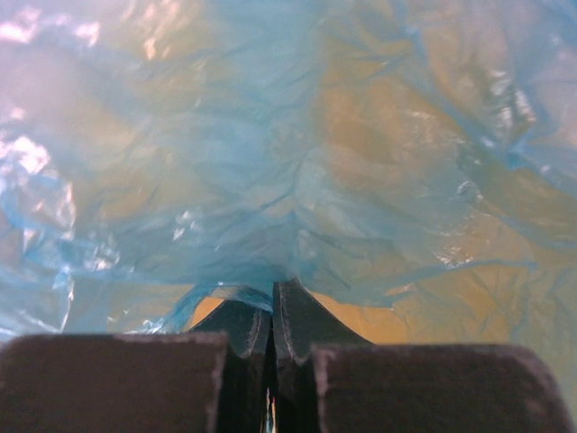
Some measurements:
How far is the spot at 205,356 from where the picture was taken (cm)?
3.3cm

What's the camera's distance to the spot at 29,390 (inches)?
1.2in

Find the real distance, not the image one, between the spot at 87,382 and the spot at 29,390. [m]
0.004m

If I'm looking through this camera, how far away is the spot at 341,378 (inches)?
1.2in

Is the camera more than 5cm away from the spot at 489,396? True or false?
False

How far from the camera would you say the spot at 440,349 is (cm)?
3.3cm

